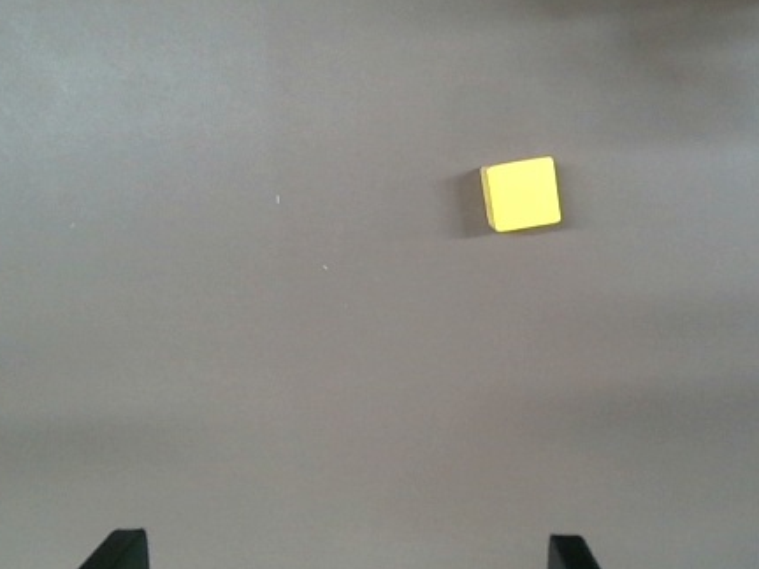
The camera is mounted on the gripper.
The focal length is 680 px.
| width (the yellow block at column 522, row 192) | 0.05 m |
